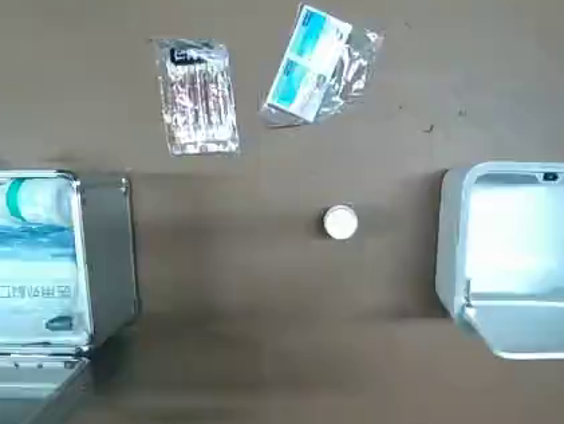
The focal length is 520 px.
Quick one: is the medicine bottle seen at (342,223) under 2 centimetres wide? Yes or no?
No.
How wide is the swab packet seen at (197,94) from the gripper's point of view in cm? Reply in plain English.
7.5 centimetres or so.
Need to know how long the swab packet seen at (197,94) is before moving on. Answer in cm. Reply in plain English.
I'd say 11.4 centimetres.
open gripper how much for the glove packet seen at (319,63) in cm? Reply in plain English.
Looks like 8.5 centimetres.
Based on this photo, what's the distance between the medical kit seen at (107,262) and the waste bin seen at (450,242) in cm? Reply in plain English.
About 32.3 centimetres apart.
